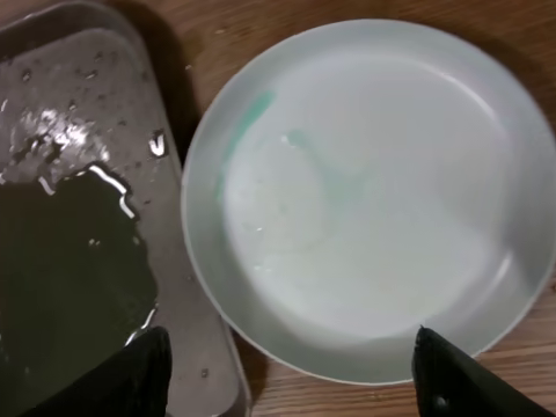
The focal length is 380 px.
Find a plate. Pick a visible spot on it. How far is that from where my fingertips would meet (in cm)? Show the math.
Where the fingertips would meet: at (291, 345), depth ≈ 9.5 cm
Plate: at (388, 209), depth ≈ 20.9 cm
Ahead = object depth − fingertip depth = 20.9 − 9.5 = 11.4 cm
Right of the fingertips ≈ 5.4 cm
Down from the fingertips ≈ -3.4 cm
Total distance = √(ahead² + right² + down²) = √(11.4² + 5.4² + (-3.4)²) = 13.1 cm
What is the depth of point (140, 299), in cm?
25.8
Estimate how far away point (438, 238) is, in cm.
20.7
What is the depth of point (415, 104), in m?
0.195
